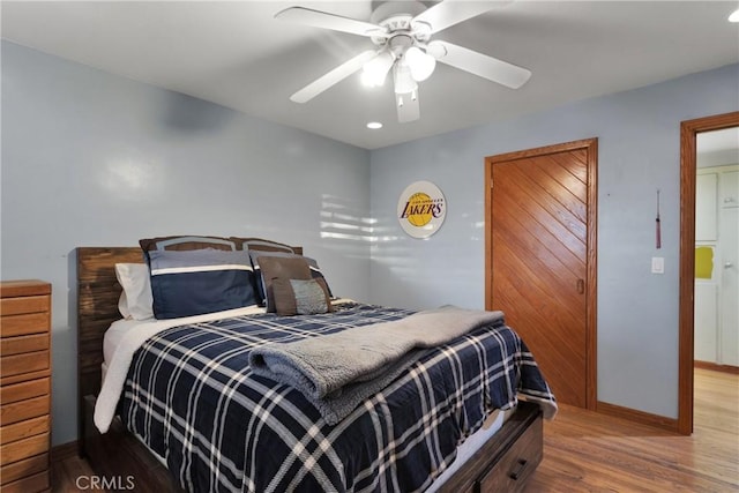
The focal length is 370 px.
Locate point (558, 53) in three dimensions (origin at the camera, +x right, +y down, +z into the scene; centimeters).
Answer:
(109, -112, 216)

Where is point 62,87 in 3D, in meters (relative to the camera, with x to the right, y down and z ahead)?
(-1.81, -0.94, 2.20)

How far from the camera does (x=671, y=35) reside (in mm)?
1969

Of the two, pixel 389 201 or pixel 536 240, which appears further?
pixel 389 201

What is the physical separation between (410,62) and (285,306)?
146 centimetres

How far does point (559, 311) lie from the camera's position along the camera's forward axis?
298 cm

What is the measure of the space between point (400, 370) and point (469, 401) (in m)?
0.44

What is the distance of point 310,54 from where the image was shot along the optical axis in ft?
7.13

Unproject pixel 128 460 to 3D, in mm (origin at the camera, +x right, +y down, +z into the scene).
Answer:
(-1048, 930, 1625)

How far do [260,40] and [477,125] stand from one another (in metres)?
2.11

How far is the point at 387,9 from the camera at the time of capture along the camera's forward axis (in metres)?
1.60

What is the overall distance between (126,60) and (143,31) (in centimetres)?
40

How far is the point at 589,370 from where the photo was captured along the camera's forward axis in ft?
9.25

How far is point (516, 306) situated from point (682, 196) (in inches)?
54.4

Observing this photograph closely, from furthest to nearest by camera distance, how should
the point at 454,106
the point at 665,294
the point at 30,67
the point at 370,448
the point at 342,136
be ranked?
the point at 342,136, the point at 454,106, the point at 665,294, the point at 30,67, the point at 370,448

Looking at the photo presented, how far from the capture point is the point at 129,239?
2.46 meters

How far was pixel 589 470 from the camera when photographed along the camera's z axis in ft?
6.66

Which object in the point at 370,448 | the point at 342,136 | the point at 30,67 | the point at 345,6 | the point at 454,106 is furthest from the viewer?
the point at 342,136

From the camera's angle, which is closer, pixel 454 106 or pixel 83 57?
pixel 83 57

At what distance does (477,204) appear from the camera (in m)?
3.44

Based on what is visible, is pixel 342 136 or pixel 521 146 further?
pixel 342 136

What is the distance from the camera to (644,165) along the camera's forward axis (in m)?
2.61

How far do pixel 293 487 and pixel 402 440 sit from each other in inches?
14.9
